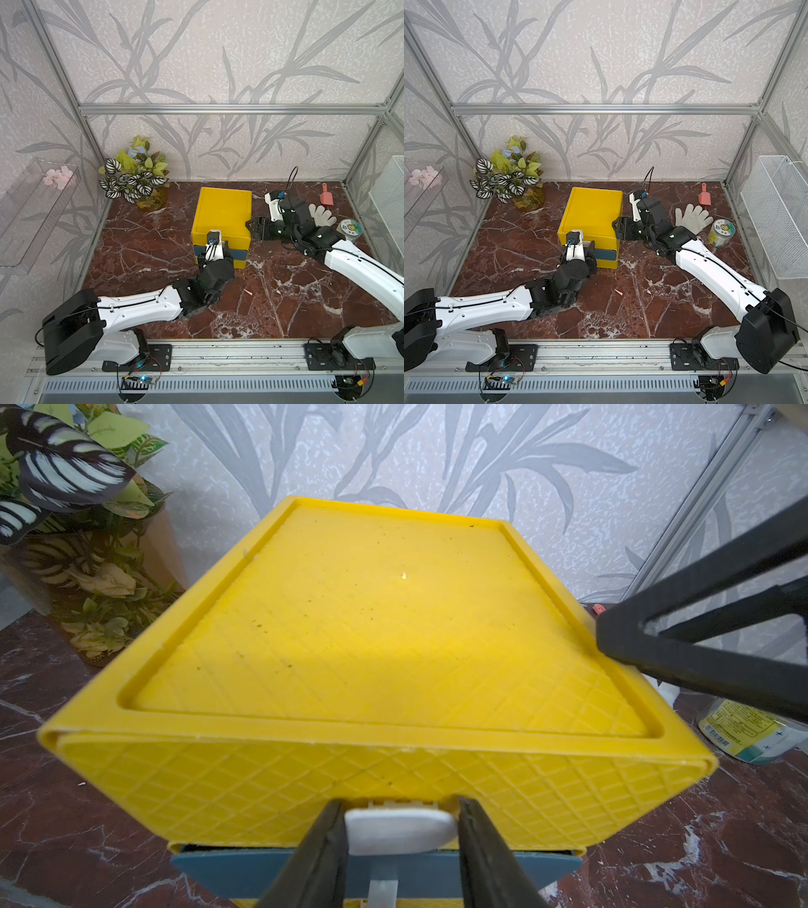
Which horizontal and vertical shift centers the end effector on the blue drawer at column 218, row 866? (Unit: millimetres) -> 78 millimeters to the left; 41 millimeters down
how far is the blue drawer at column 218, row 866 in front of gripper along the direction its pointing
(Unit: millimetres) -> 7 millimeters
